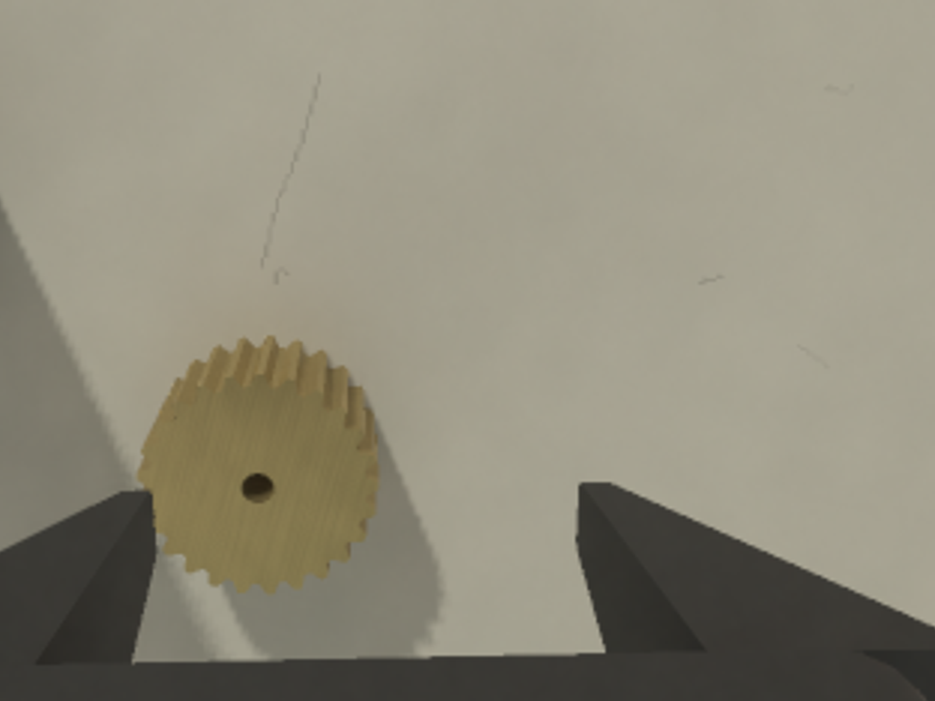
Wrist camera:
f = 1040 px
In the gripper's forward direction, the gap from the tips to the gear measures 0.032 metres.
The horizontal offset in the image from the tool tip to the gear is 0.016 metres left.
